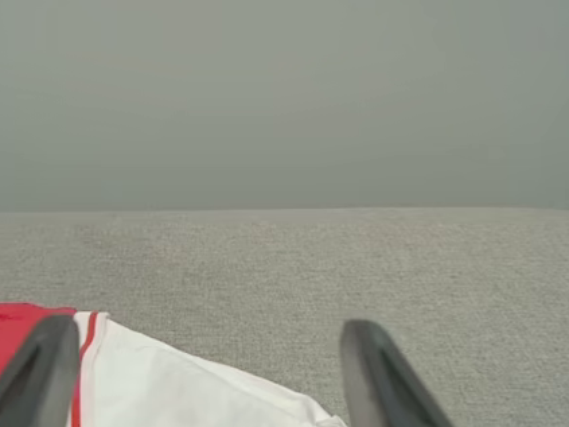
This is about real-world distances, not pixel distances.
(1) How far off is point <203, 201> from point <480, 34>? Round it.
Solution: The straight-line distance between point <480, 34> and point <203, 201> is 0.26 m.
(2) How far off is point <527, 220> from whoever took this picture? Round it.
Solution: The estimated depth of point <527, 220> from the camera is 0.45 m.
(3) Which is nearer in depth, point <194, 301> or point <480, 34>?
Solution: Of point <194, 301> and point <480, 34>, the lower depth value goes to point <194, 301>.
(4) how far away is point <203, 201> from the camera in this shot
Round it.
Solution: Measured from the camera, point <203, 201> is 0.61 m away.
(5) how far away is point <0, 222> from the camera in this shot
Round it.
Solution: From the lens, point <0, 222> is about 0.37 m away.
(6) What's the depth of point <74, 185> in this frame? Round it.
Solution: The camera sees point <74, 185> at a depth of 0.59 m.
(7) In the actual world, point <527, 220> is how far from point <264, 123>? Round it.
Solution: The distance of point <527, 220> from point <264, 123> is about 0.23 m.
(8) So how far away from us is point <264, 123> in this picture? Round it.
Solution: Point <264, 123> sits 0.57 m from the camera.
